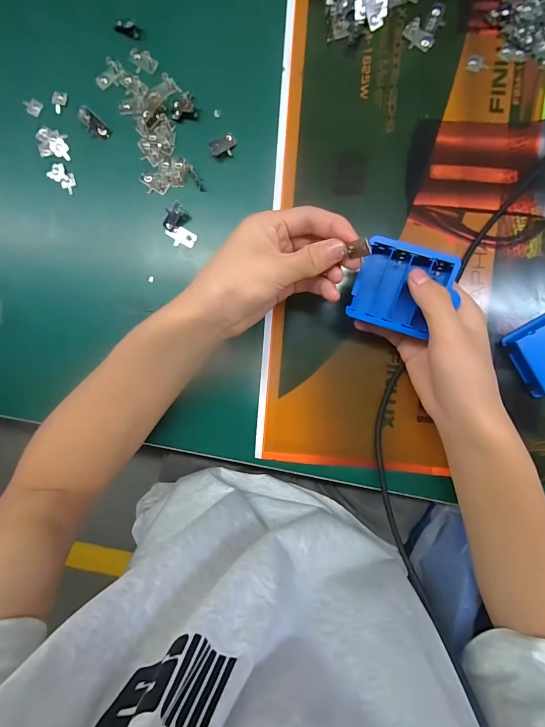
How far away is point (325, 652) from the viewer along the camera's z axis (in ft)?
0.867

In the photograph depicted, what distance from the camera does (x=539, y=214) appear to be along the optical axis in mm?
313

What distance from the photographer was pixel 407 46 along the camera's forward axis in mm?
314

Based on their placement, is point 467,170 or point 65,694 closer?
point 65,694

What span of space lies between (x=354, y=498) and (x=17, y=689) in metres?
0.389

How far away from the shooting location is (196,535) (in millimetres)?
281

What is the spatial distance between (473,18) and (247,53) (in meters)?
0.208

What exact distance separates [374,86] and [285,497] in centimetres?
44.3

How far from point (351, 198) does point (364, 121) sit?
2.83 inches

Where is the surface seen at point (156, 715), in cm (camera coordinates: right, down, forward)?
(-5.4, 16.3, 15.7)

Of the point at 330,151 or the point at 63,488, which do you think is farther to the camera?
the point at 330,151

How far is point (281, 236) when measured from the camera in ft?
0.831

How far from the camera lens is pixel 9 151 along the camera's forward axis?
0.337m

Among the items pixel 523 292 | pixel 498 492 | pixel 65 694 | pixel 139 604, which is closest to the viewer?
pixel 65 694

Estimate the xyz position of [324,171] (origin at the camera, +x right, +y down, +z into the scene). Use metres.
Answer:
(0.050, -0.183, 0.322)

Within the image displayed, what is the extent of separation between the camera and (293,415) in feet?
1.094

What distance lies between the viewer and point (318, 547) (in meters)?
0.349

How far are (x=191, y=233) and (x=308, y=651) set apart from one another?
0.372 metres

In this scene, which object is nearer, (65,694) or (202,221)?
(65,694)

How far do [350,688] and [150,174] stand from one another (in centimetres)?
46.2

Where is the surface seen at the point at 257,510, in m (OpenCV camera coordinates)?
(-0.018, 0.169, 0.387)

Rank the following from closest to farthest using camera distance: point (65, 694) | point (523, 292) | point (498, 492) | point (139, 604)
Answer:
point (65, 694) → point (139, 604) → point (498, 492) → point (523, 292)

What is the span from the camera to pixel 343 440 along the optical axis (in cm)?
33.5
